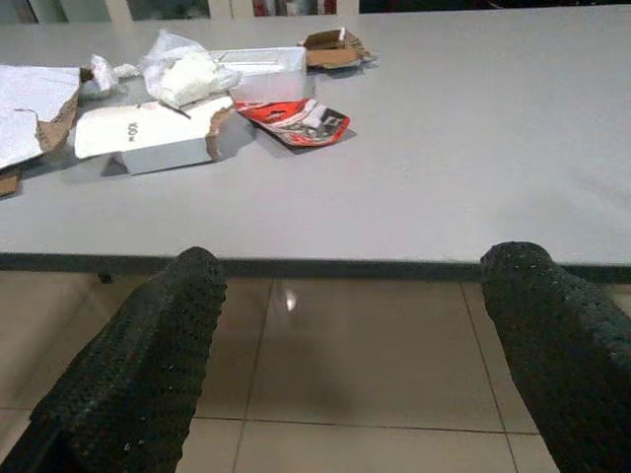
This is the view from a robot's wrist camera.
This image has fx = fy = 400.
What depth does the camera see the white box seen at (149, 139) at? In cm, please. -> 29.9
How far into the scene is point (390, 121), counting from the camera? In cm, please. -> 36.2
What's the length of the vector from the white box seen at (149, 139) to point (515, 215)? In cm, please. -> 26.3
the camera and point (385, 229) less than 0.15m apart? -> no
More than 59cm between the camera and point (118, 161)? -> no
